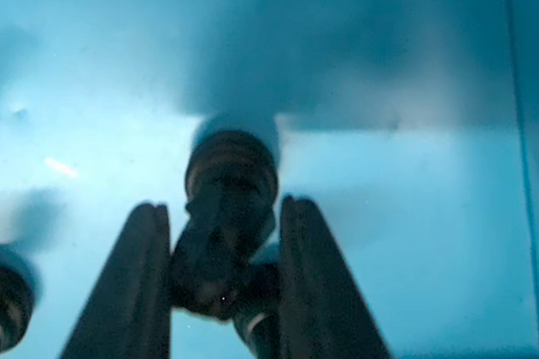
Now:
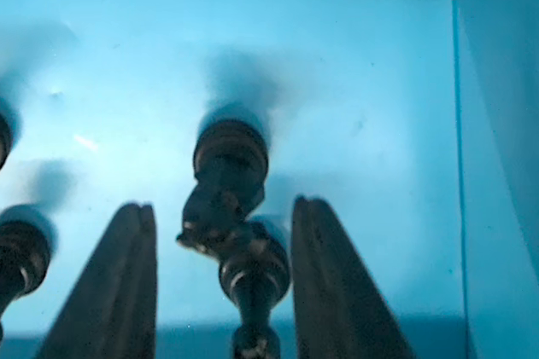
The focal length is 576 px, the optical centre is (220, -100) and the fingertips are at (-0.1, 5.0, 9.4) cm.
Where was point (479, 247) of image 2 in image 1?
out of view
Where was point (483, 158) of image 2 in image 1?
out of view
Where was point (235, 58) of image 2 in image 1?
[230, 55]
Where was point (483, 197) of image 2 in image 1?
out of view
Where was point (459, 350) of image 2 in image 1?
out of view
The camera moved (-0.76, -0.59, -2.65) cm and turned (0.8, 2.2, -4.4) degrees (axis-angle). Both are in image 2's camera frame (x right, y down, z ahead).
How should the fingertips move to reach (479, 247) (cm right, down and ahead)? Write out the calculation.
Match in image 1: out of view, so can't triangulate
Depth ≈ 12.6 cm
Right of the camera ≈ 5.7 cm
Down from the camera ≈ 7.1 cm
From the fingertips = (right, down, depth) - fingertips = (5.7, 7.1, 12.6) - (-0.1, 5.0, 9.4) = (5.8, 2.1, 3.2) cm
Would the fingertips close on that exact spot? no
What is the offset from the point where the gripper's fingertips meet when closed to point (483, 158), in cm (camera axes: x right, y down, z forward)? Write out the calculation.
Match in image 1: out of view, so can't triangulate
Depth ≈ 11.8 cm
Right of the camera ≈ 5.4 cm
Down from the camera ≈ 5.0 cm
From the fingertips = (right, down, depth) - fingertips = (5.4, 5.0, 11.8) - (-0.1, 5.0, 9.4) = (5.5, 0.0, 2.4) cm
Would the fingertips close on that exact spot? no
